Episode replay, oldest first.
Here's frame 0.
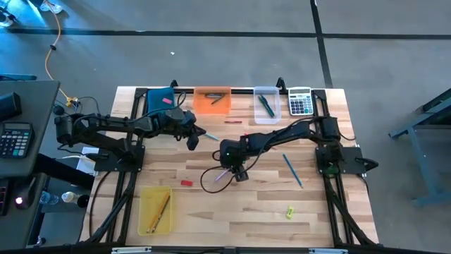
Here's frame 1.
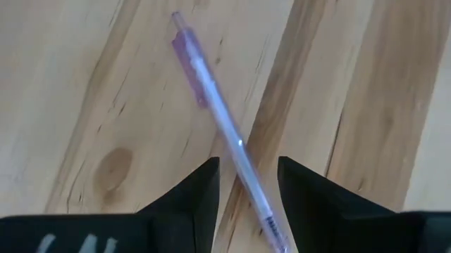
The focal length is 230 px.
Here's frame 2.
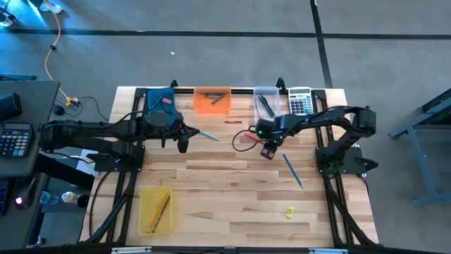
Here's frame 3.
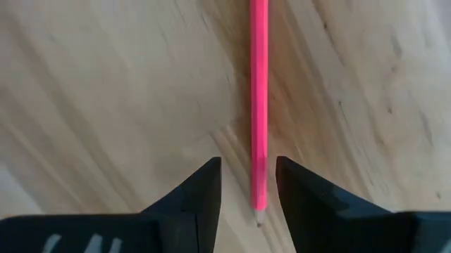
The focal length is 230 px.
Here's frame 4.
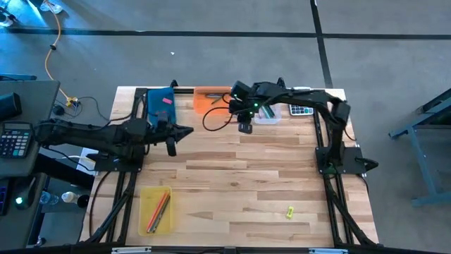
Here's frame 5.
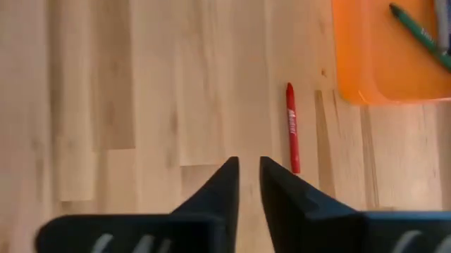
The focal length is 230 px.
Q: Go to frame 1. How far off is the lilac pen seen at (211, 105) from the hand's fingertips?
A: 41 millimeters
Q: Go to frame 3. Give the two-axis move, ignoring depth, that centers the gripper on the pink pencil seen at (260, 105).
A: right by 4 millimeters; up by 27 millimeters
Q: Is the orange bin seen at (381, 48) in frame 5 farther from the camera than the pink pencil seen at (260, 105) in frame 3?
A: yes
